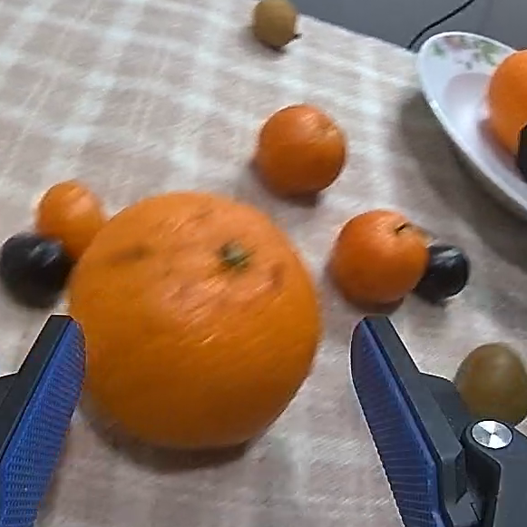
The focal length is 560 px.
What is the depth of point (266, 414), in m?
0.141
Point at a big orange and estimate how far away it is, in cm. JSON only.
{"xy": [191, 297], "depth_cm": 13.2}
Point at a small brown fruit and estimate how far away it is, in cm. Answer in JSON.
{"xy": [277, 19], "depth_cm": 31.0}
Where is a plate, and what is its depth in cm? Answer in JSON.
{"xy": [453, 63], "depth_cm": 33.0}
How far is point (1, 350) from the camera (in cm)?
16.1
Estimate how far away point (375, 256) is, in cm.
20.2
